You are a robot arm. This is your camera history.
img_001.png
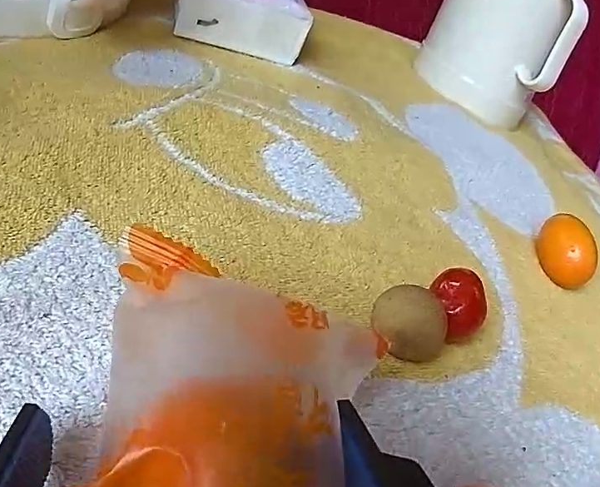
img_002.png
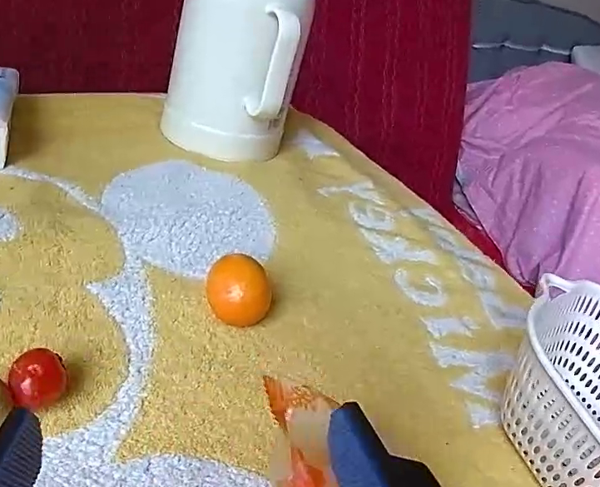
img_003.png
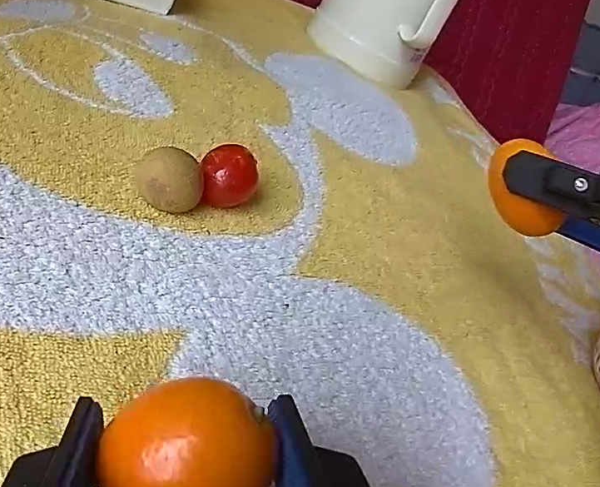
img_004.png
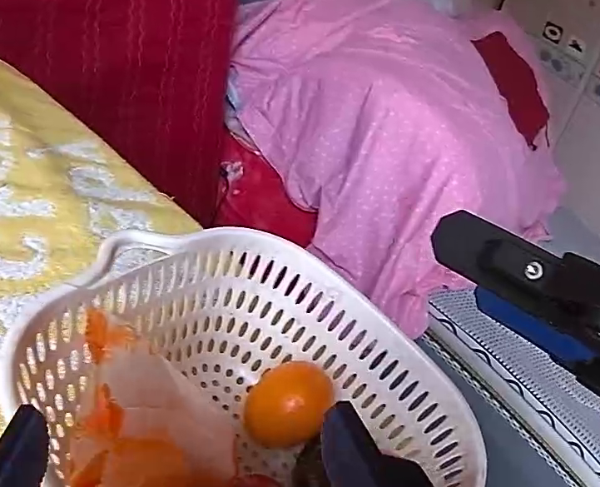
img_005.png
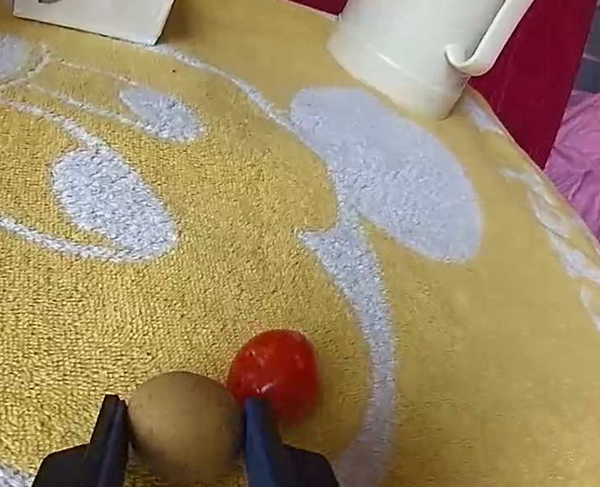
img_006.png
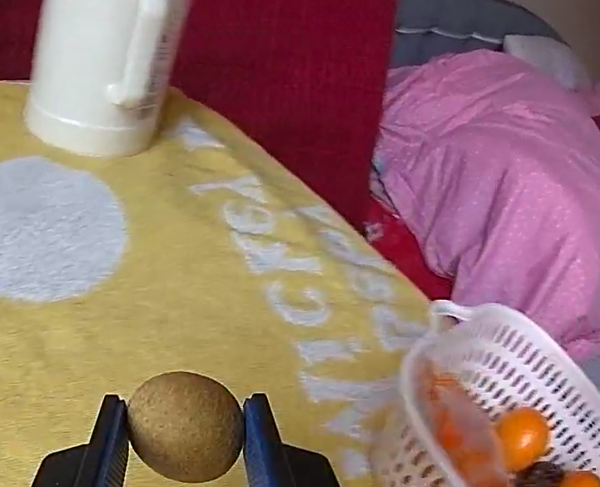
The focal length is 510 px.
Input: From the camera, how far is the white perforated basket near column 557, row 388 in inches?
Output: 11.9
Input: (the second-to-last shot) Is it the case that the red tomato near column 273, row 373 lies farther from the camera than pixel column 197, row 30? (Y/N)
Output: N
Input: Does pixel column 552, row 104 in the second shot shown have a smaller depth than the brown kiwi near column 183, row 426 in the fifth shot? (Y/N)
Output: N
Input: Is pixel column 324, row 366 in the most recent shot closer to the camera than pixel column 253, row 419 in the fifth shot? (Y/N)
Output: N
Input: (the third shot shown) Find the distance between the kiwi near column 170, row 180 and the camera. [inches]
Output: 7.9
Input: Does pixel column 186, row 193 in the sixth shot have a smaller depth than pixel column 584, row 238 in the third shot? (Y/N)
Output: N
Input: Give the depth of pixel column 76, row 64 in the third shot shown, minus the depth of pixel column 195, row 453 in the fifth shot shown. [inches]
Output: 6.1
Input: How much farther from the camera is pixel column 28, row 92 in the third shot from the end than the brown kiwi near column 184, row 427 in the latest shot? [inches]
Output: 13.0
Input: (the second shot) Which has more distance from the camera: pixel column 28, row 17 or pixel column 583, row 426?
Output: pixel column 28, row 17
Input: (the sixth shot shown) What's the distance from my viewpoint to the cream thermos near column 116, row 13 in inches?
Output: 13.7
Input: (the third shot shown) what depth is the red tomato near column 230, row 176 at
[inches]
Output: 8.6
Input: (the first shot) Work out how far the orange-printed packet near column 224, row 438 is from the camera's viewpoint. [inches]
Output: 3.8
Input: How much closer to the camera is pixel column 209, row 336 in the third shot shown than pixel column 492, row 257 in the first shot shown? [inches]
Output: 3.8
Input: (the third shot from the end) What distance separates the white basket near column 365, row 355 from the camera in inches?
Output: 9.7
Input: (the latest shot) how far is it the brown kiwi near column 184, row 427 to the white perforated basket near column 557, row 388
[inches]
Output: 11.2
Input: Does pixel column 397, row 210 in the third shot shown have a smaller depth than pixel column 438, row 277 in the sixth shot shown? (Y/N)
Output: Y
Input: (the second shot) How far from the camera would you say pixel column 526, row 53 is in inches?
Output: 66.3
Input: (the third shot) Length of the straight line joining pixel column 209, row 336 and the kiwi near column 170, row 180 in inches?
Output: 2.6
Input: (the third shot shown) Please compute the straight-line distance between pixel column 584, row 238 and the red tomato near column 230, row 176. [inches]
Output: 6.6
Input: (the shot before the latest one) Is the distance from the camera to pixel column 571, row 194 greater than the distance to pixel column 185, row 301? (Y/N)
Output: Y
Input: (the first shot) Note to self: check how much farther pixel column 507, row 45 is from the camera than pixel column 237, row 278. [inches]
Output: 9.2
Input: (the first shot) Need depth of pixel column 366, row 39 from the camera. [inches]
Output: 19.0
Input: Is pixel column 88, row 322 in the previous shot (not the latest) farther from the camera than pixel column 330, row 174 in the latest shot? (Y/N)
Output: N
